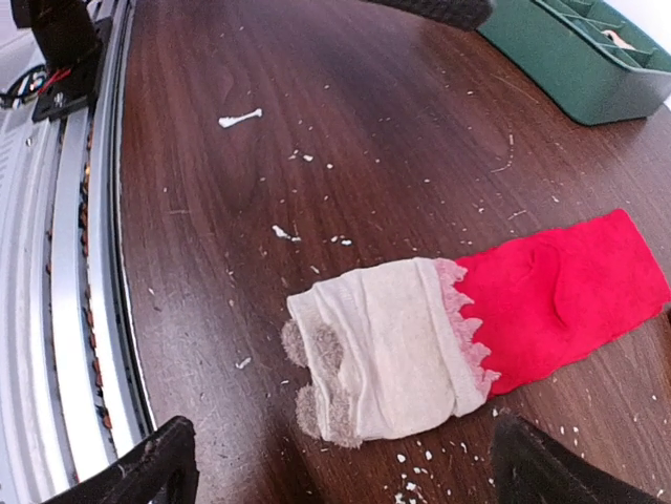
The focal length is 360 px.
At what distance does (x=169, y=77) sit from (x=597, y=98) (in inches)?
15.14

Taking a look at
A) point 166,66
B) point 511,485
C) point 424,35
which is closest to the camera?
point 511,485

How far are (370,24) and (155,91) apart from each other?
0.230 metres

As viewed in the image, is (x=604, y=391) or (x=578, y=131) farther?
(x=578, y=131)

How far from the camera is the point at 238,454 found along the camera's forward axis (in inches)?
5.46

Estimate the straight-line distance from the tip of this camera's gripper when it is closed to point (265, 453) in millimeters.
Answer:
70

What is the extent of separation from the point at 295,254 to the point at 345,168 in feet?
0.225

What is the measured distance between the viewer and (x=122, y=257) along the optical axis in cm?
18.1

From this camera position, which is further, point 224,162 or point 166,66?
point 166,66

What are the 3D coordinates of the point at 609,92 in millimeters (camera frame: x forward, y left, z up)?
(234, -242, 140)

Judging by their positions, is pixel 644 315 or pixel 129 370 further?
pixel 644 315

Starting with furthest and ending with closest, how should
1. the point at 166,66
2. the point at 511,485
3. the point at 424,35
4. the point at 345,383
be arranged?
the point at 424,35 > the point at 166,66 > the point at 345,383 > the point at 511,485

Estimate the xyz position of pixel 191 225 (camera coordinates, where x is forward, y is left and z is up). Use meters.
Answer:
(0.194, 0.086, 0.014)

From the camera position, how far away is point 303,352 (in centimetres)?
15.9

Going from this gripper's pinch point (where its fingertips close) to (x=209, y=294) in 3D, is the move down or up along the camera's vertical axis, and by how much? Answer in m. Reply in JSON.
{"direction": "up", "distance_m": 0.032}

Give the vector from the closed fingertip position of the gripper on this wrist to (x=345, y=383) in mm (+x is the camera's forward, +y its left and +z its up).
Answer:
(54, -1, -3)

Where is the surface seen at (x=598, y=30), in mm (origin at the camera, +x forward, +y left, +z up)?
(279, -296, 250)

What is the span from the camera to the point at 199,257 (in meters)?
0.184

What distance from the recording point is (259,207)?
0.203m

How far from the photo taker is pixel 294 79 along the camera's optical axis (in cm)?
26.7

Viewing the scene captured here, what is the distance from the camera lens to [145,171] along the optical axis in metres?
0.211

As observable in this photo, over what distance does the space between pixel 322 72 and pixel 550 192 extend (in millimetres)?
206

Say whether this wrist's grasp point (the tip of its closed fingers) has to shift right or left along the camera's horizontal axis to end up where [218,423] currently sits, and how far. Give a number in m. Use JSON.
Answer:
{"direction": "left", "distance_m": 0.058}

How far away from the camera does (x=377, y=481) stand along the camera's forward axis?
5.41 inches

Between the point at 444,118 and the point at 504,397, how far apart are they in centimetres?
20.3

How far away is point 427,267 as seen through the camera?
0.562 feet

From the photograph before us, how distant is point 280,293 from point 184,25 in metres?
0.336
